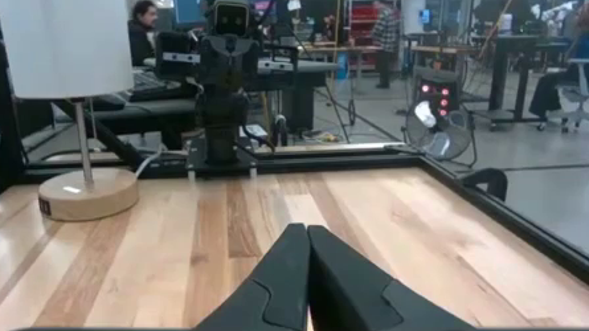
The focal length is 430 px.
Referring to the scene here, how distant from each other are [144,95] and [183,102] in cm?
11.0

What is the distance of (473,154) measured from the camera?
3627mm

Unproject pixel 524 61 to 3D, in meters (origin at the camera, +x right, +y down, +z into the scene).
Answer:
(2.289, -1.037, 4.427)

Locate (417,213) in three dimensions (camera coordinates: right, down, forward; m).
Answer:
(0.170, 0.067, 0.612)

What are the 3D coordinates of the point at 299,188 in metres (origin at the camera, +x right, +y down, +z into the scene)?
(0.007, 0.038, 0.704)

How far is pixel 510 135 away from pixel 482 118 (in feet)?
1.373

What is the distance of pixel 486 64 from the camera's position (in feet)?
14.692

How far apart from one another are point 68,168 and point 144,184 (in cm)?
15.7

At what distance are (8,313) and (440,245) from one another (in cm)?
46.5

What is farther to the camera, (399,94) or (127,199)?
(399,94)

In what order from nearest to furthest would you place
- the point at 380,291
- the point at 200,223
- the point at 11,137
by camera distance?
the point at 380,291
the point at 200,223
the point at 11,137

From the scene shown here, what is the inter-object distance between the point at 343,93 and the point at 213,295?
13.263 ft

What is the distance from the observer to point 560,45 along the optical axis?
174.04 inches

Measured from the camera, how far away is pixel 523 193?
9.636 feet

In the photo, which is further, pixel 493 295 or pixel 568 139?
pixel 568 139

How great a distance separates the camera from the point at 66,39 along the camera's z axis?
49.8 centimetres

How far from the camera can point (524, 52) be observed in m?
4.396

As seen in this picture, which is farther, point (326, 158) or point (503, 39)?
point (503, 39)

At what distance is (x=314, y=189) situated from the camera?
698 millimetres

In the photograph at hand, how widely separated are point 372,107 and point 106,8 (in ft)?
12.467

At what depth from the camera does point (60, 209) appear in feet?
1.852

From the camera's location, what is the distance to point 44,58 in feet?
1.637

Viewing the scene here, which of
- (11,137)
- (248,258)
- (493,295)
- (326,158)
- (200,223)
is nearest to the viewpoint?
(493,295)
